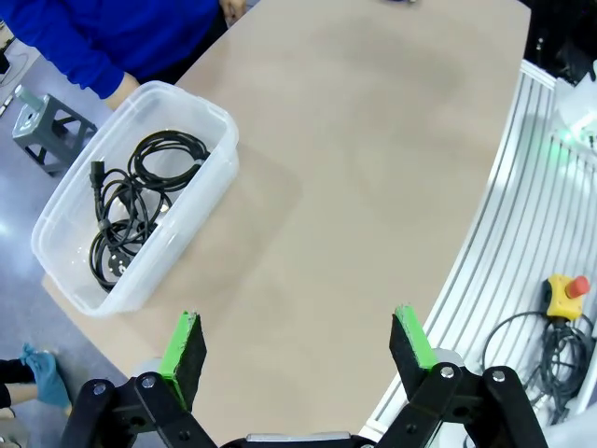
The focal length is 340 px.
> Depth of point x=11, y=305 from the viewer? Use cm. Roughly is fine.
147 cm from the camera.
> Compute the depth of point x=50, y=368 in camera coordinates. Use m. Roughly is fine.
Maybe 1.26 m.
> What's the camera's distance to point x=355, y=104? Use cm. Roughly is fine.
55 cm, roughly.
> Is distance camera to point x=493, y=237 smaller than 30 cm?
no
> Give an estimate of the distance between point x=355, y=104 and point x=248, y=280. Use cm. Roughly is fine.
My estimate is 34 cm.
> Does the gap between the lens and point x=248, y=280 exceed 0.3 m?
yes
